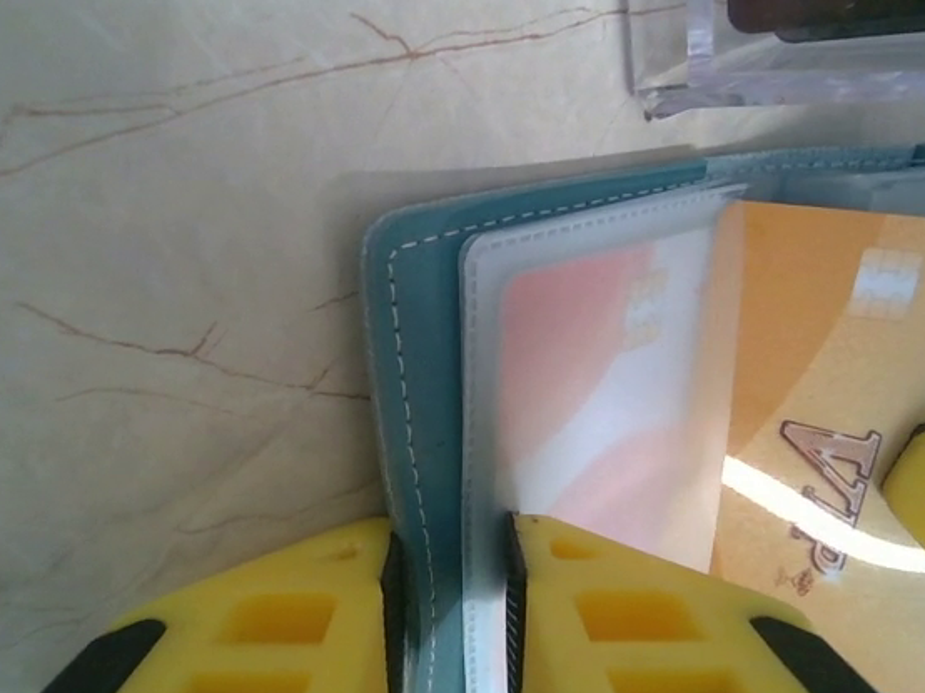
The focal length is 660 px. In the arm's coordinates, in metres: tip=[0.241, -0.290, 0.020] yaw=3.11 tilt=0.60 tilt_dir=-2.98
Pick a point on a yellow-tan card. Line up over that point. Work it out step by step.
Yellow-tan card: pixel (827, 384)
Where the gripper would land: (455, 550)
Gap right in the picture ≈ 0.057 m
Gap up in the picture ≈ 0.017 m
Picture right, in the arm's axes = (cos(yaw), sin(yaw)) = (cos(3.11), sin(3.11)) = (-1.000, 0.032)
Picture up, in the arm's axes = (-sin(yaw), cos(yaw)) = (-0.032, -1.000)
Move = gap right × picture right + gap up × picture up = 0.057 × (-1.000, 0.032) + 0.017 × (-0.032, -1.000) = (-0.058, -0.015) m
Goal = tip + move = (0.241, -0.290) + (-0.058, -0.015) = (0.183, -0.305) m
Distance to move = √((-0.058)² + (-0.015)²) = 0.060 m
Lined up before moving (within 0.02 m)? 0.060 ≥ 0.02, so no
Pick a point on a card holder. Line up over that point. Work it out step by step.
Card holder: pixel (413, 401)
Where the gripper would land: (455, 550)
Gap right in the picture ≈ -0.008 m
Gap up in the picture ≈ 0.027 m
Picture right, in the arm's axes = (cos(yaw), sin(yaw)) = (cos(3.11), sin(3.11)) = (-1.000, 0.032)
Picture up, in the arm's axes = (-sin(yaw), cos(yaw)) = (-0.032, -1.000)
Move = gap right × picture right + gap up × picture up = -0.008 × (-1.000, 0.032) + 0.027 × (-0.032, -1.000) = (0.007, -0.027) m
Goal = tip + move = (0.241, -0.290) + (0.007, -0.027) = (0.248, -0.317) m
Distance to move = √(0.007² + (-0.027)²) = 0.028 m
Lined up before moving (within 0.02 m)? 0.028 ≥ 0.02, so no
